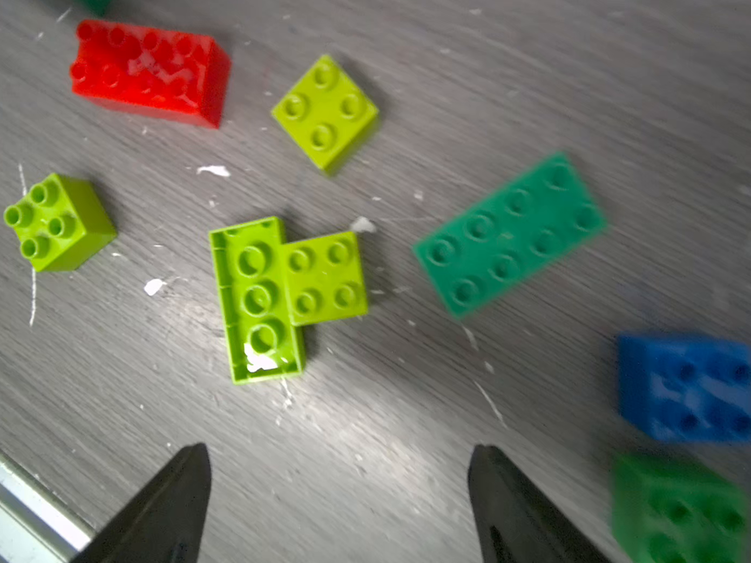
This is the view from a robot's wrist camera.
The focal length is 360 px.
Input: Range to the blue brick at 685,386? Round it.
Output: 5 inches
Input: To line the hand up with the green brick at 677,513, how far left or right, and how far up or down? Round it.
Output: 5 inches to the right and 2 inches down
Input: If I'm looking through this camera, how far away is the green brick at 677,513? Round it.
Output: 5 inches
